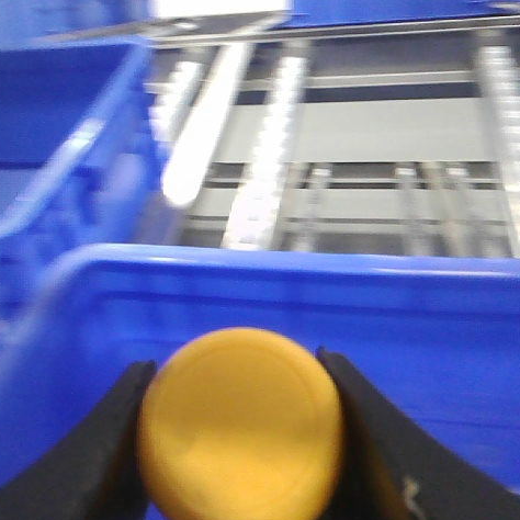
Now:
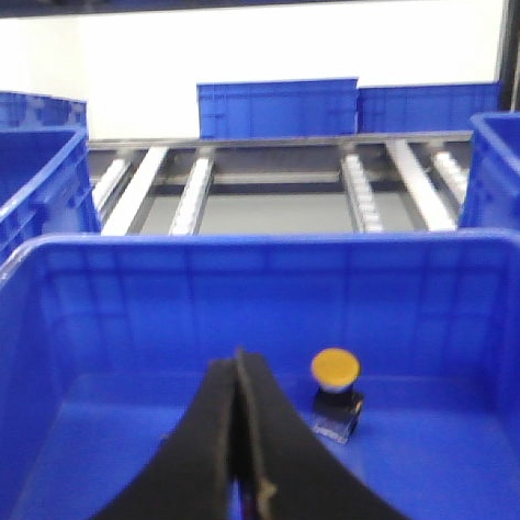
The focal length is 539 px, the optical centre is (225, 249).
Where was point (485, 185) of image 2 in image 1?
out of view
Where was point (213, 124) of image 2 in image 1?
out of view
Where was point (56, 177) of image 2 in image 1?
[108, 123]
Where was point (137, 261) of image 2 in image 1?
[218, 288]
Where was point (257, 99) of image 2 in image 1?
out of view
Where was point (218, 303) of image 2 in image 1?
[335, 343]
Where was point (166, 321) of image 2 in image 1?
hidden
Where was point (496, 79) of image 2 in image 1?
out of view
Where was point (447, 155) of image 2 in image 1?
out of view
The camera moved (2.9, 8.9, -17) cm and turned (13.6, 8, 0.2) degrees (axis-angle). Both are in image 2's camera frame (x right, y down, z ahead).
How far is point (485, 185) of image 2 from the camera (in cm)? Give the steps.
In image 1: out of view, so can't triangulate
Depth by eye ≈ 66.0 cm
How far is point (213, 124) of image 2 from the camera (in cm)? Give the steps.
In image 1: out of view, so can't triangulate
Depth by eye ≈ 147.5 cm
